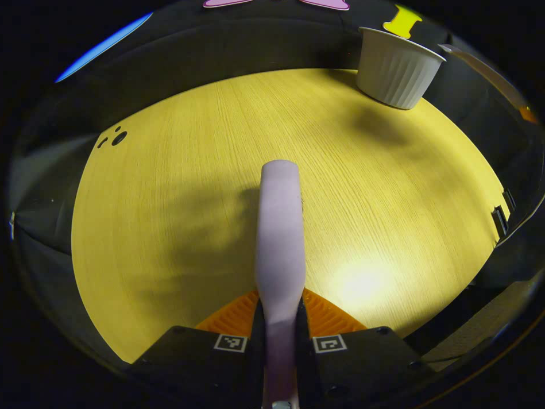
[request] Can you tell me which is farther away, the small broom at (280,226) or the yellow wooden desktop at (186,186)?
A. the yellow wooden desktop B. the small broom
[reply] A. the yellow wooden desktop
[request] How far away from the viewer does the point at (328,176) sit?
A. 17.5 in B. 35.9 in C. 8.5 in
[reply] C. 8.5 in
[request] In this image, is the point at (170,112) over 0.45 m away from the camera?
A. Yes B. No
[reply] B. No
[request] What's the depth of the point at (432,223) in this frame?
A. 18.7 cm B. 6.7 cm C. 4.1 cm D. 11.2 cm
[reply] A. 18.7 cm
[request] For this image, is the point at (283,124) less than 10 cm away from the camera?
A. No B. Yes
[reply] A. No
